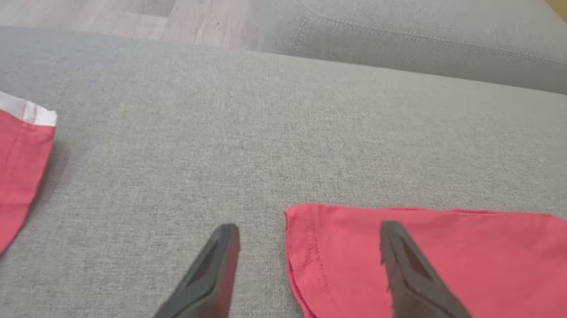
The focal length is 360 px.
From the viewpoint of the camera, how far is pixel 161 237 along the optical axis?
0.625ft

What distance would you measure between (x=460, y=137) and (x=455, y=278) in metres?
0.14

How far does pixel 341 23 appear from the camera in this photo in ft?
1.76

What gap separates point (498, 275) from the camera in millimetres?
192

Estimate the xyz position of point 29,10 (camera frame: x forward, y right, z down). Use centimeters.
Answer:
(107.5, -70.0, -40.8)

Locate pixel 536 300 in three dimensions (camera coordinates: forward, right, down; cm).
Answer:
(18.3, 14.1, 7.8)

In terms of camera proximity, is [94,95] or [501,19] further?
[501,19]

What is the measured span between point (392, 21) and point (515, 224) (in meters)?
0.41

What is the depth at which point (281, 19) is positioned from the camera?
23.01 inches

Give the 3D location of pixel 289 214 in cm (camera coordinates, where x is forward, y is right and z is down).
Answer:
(20.1, 0.3, 3.1)

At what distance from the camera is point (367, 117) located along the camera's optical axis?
291 millimetres

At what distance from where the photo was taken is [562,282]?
0.19 m

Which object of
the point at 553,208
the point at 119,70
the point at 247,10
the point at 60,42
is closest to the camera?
the point at 553,208

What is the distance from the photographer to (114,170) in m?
0.22

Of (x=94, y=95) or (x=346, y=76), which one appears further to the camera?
(x=346, y=76)

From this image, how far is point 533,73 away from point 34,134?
659mm

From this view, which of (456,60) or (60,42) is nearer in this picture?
(60,42)

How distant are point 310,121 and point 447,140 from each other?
4.29 inches

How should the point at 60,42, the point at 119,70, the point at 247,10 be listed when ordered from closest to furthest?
1. the point at 119,70
2. the point at 60,42
3. the point at 247,10

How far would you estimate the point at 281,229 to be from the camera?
202 millimetres

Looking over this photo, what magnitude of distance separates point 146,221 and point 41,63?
183 mm

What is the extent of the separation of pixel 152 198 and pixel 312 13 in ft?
1.40

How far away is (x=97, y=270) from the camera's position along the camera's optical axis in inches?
6.86
